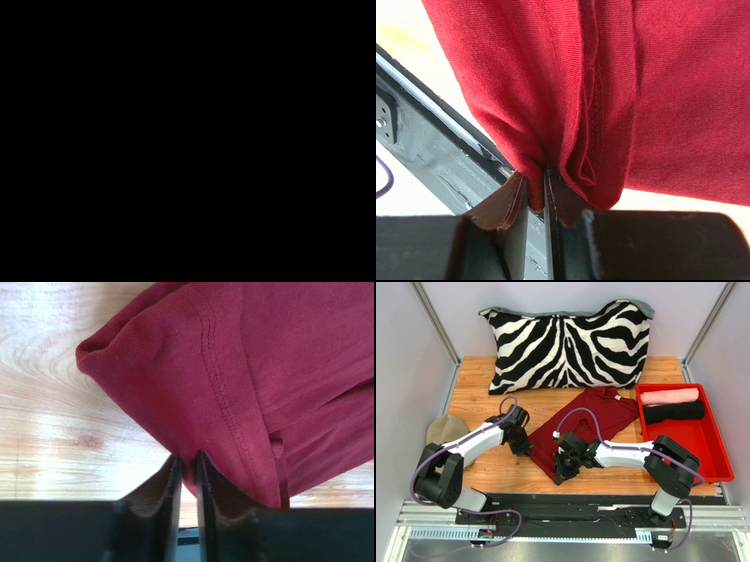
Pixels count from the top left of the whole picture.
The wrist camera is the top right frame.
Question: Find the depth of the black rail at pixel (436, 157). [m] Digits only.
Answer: 0.246

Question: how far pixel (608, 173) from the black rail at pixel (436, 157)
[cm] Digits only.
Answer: 18.9

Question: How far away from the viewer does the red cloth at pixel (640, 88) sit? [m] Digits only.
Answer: 0.112

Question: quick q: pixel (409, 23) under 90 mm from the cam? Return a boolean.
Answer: False

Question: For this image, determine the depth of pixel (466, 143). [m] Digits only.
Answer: 0.224

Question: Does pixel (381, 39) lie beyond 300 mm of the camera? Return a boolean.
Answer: False

